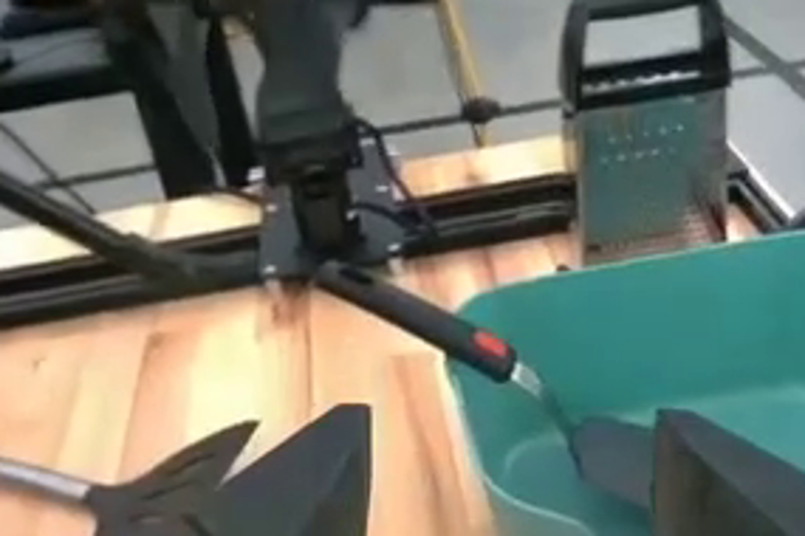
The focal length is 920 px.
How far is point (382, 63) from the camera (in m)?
3.506
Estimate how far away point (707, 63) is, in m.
0.618
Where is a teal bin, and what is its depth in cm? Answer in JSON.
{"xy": [789, 334], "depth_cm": 59.1}
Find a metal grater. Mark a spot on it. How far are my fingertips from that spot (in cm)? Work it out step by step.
Where the fingertips would meet: pixel (527, 446), depth ≈ 10.9 cm
Metal grater: pixel (645, 102), depth ≈ 62.8 cm
Forward = object depth − fingertip depth = 62.8 − 10.9 = 51.9 cm
Right of the fingertips ≈ 13.2 cm
Down from the fingertips ≈ -14.7 cm
Straight-line distance = √(forward² + right² + down²) = √(51.9² + 13.2² + (-14.7)²) = 55.5 cm
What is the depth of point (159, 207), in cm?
94.0
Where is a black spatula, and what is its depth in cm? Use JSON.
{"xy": [611, 447], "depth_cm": 52.3}
